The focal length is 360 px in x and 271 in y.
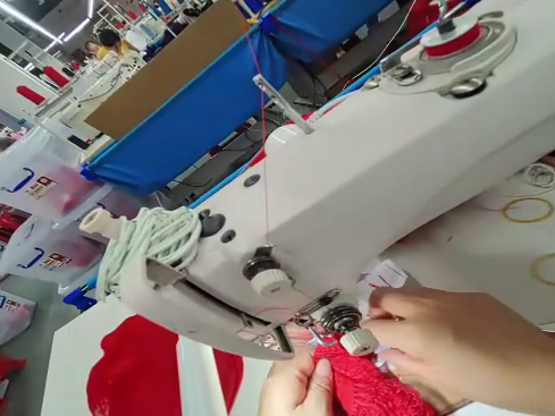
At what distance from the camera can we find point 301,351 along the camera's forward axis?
0.279 metres

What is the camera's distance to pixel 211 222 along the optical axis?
6.96 inches

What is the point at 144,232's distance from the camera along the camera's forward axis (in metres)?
0.167

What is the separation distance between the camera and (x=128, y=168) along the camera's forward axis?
1.462 metres

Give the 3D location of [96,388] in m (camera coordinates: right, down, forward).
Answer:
(-0.188, 0.249, 0.346)

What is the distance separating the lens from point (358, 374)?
0.273 m

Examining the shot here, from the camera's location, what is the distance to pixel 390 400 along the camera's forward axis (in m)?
0.245

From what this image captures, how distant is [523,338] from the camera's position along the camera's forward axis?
8.25 inches

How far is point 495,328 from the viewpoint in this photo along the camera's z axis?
0.216 m

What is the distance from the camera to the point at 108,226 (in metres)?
0.170

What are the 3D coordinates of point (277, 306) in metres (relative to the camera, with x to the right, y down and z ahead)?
(0.000, 0.068, 0.184)

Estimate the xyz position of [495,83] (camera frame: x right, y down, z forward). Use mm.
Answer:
(82, -63, 148)
